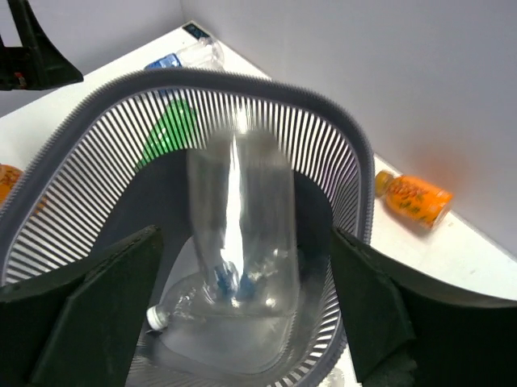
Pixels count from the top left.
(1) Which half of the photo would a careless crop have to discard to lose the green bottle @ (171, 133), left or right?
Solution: Left.
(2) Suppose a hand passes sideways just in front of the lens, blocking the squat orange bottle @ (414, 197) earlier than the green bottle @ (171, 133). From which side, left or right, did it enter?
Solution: Right.
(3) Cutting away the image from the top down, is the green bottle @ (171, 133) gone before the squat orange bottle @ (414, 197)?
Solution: Yes.
